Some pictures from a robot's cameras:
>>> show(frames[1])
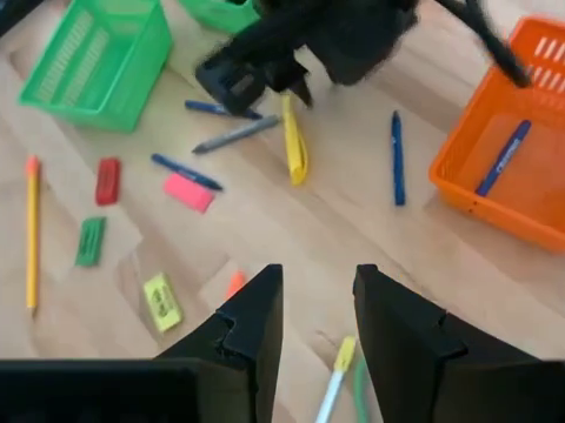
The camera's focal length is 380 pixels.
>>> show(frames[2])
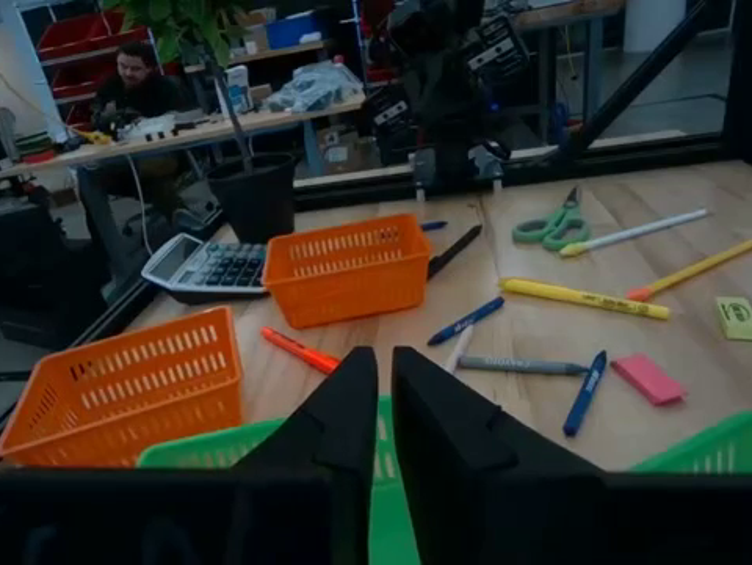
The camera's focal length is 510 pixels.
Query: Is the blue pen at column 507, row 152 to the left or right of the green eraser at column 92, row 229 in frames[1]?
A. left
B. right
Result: B.
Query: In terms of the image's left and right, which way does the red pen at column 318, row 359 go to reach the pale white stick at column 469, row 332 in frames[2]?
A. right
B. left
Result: A.
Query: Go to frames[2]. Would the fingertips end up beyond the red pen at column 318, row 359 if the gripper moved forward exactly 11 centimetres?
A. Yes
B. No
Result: B.
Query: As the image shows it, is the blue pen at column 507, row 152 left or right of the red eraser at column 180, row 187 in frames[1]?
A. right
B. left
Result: A.
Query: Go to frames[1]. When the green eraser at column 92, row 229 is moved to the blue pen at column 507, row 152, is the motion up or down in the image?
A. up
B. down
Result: A.
